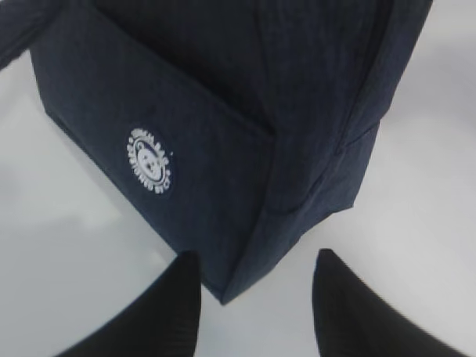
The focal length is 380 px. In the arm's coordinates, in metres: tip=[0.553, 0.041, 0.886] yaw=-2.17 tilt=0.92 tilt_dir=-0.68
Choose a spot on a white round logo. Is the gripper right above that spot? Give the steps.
White round logo: at (149, 163)
Going straight down, the gripper lands at: (234, 342)
Error right in the image ≈ -0.046 m
Error up in the image ≈ 0.064 m
Image right, in the arm's axes = (cos(yaw), sin(yaw)) = (cos(-2.17), sin(-2.17)) = (-0.564, -0.826)
Image up, in the arm's axes = (-sin(yaw), cos(yaw)) = (0.826, -0.564)
Move = error right · image right + error up · image up = -0.046 · (-0.564, -0.826) + 0.064 · (0.826, -0.564) = (0.079, 0.002) m
Target = tip + move = (0.553, 0.041) + (0.079, 0.002) = (0.632, 0.043) m
Length of the move = √(0.079² + 0.002²) = 0.079 m
Lined up (within 0.02 m)? 0.079 ≥ 0.02, so no
